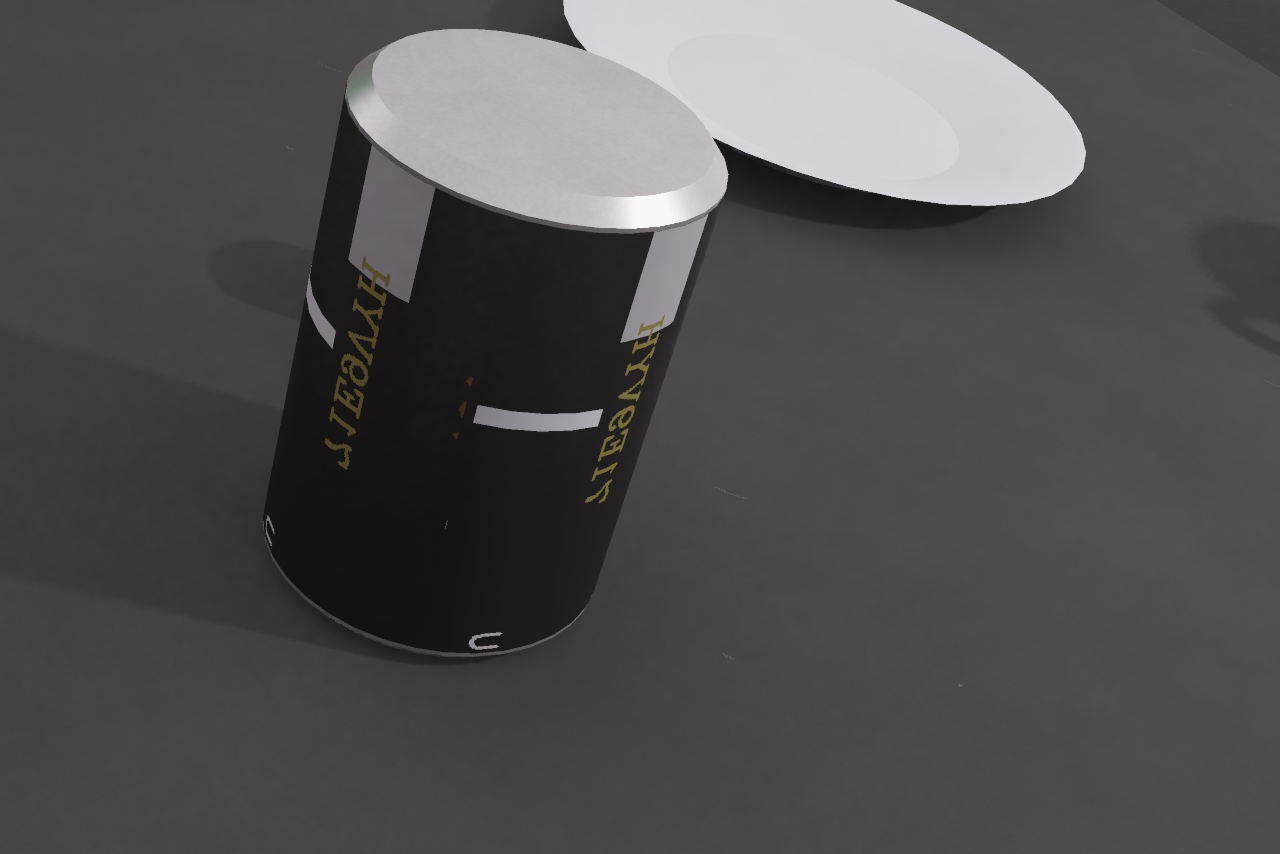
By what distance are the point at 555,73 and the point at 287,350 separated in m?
0.129

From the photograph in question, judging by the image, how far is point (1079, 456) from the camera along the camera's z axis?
0.514 metres

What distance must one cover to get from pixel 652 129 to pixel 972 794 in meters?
0.155

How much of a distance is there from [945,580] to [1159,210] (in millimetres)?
289

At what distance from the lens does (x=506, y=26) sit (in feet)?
2.159

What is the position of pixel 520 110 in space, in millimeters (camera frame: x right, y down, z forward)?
(-22, -59, 338)

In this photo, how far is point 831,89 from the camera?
681mm

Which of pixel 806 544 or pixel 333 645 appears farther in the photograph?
pixel 806 544

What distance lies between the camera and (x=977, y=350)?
55.0 centimetres

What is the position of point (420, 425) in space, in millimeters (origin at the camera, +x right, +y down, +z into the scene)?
(-41, 0, 340)

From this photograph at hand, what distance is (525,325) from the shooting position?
12.84 inches

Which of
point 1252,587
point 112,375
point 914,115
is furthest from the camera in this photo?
point 914,115

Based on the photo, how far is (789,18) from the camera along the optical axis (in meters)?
0.718

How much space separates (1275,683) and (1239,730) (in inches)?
1.04

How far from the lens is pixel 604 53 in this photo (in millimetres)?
617

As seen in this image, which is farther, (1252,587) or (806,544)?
(1252,587)

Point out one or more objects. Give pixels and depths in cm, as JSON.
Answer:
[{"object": "can", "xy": [484, 336], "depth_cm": 32.7}]

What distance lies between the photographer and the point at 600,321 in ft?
1.084
